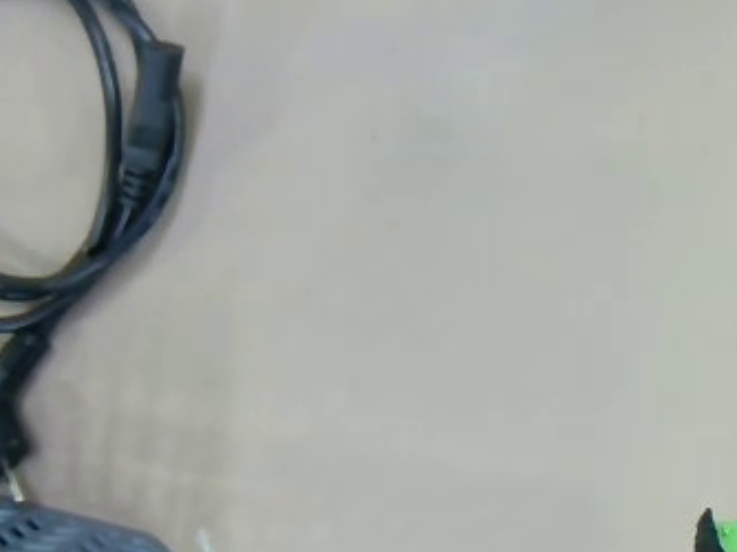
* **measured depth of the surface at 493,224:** 29 centimetres
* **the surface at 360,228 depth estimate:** 30 centimetres
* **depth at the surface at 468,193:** 29 centimetres
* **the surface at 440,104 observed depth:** 29 centimetres
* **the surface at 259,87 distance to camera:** 30 centimetres
